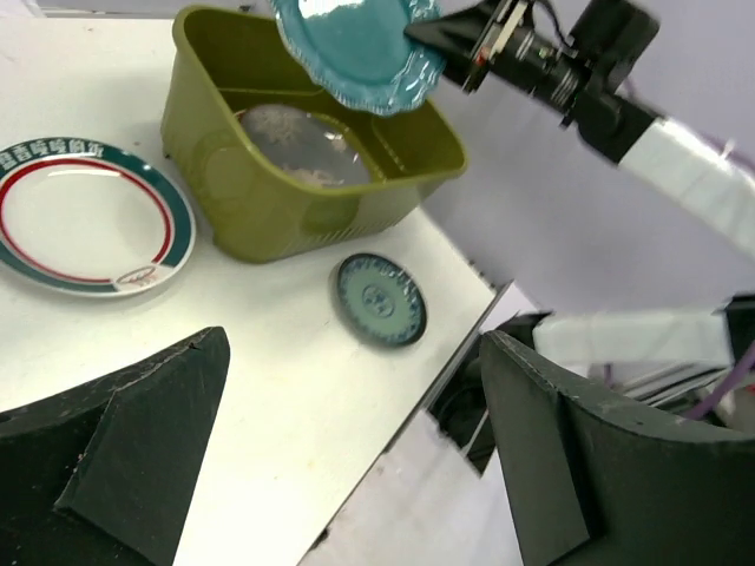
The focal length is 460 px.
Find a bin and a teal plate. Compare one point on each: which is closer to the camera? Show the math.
Bin: at (234, 65), depth: about 60.0 cm
Teal plate: at (379, 295), depth: about 66.6 cm
Depths: 60.0 < 66.6
Answer: bin
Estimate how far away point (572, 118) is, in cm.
47.6
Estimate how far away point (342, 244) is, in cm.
68.4
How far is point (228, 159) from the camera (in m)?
0.473
